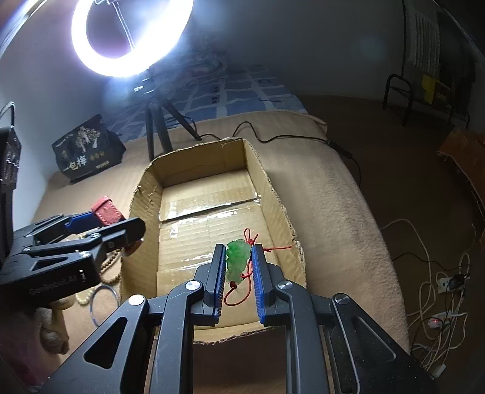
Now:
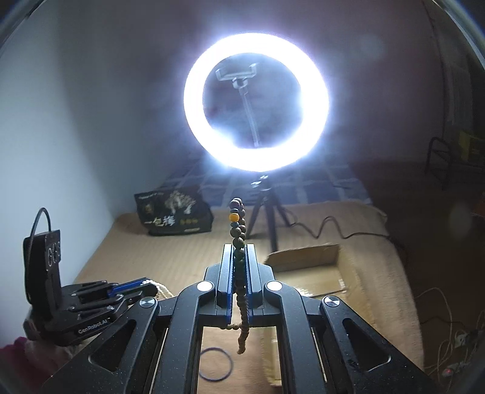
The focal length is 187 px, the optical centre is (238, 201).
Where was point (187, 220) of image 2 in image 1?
[95, 155]
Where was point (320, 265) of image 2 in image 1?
[226, 171]
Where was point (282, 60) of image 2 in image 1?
out of view
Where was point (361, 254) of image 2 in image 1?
[286, 157]
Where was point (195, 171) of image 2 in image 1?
[124, 116]
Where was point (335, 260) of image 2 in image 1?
[245, 163]
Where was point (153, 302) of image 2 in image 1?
on the gripper
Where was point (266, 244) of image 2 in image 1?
hidden
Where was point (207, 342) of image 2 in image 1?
hidden
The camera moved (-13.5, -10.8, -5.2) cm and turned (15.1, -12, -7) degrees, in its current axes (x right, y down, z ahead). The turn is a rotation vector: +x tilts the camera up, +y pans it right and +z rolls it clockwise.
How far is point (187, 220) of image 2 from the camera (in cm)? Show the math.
Match in image 1: (95, 155)
Lens distortion: too large to triangulate
Depth by eye ≈ 53.7 cm
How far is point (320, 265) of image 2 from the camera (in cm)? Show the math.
Match in image 1: (226, 171)
Lens distortion: too large to triangulate
Depth by eye ≈ 37.0 cm
